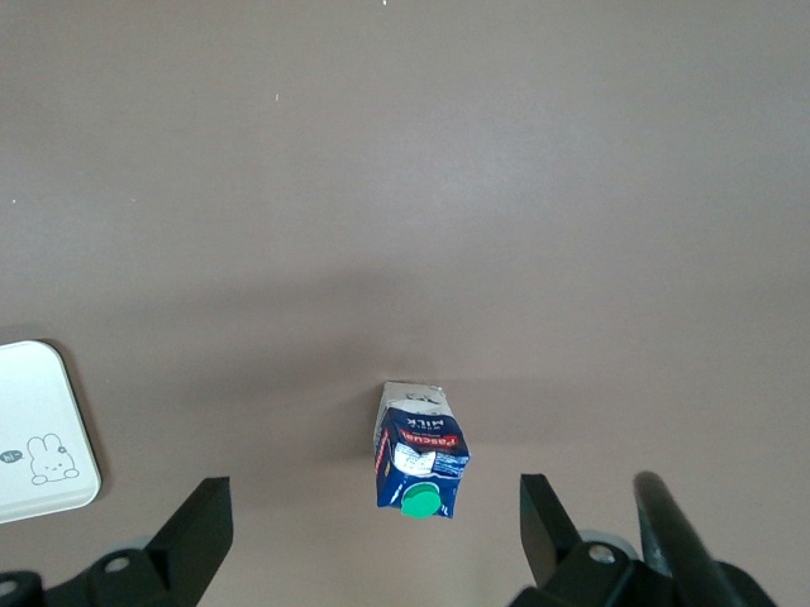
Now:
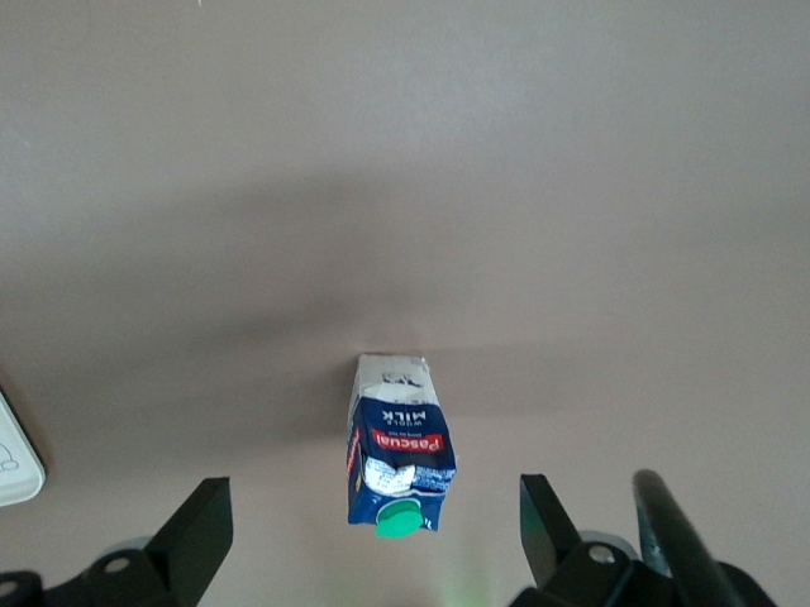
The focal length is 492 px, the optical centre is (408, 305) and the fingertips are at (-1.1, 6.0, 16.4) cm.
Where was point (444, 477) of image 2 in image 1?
[460, 462]
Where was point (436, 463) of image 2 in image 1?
[452, 452]
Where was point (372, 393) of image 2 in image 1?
[398, 406]
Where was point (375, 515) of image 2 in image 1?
[400, 496]
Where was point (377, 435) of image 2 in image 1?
[403, 433]
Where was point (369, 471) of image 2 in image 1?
[398, 454]
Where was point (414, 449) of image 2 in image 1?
[434, 444]
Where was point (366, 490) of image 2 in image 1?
[394, 471]
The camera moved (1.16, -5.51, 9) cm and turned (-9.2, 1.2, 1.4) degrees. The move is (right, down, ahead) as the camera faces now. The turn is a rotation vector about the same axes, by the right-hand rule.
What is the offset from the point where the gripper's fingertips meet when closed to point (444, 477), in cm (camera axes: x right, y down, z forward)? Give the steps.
Same point in image 1: (460, 462)
Lens distortion: small
Corrected for the turn = (460, 462) rotated by (9.2, -1.2, -1.4) degrees = (451, 377)
Disparity in y = 377 - 477 = -100 px
Pixels from centre = 377 - 305 = 72 px
Depth = (focal length * move down - pixels from centre * move ahead) / disparity = (492 * (-5.51) - 72 * 9) / (-100) = (-2710.92 - 648) / (-100) = -3358.92 / (-100) = 33.6 cm
Right of the camera = (x - centre x) * depth / focal length = (444 - 408) * 33.6 / 492 = 2.5 cm
Down from the camera = (y - centre y) * depth / focal length = (477 - 305) * 33.6 / 492 = 11.7 cm
From the fingertips = (right, down, depth) - fingertips = (2.5, 11.7, 33.6) - (-1.1, 6.0, 16.4) = (3.6, 5.7, 17.2) cm
Between the fingers? no
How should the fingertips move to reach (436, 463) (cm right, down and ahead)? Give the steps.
Same point in image 1: (452, 452)
Lens distortion: small
Corrected for the turn = (452, 452) rotated by (9.2, -1.2, -1.4) degrees = (443, 368)
Disparity in y = 368 - 463 = -95 px
Pixels from centre = 368 - 305 = 63 px
Depth = (focal length * move down - pixels from centre * move ahead) / disparity = (492 * (-5.51) - 63 * 9) / (-95) = (-2710.92 - 567) / (-95) = -3277.92 / (-95) = 34.5 cm
Right of the camera = (x - centre x) * depth / focal length = (436 - 408) * 34.5 / 492 = 2.0 cm
Down from the camera = (y - centre y) * depth / focal length = (463 - 305) * 34.5 / 492 = 11.1 cm
From the fingertips = (right, down, depth) - fingertips = (2.0, 11.1, 34.5) - (-1.1, 6.0, 16.4) = (3.1, 5.1, 18.1) cm
Between the fingers? no
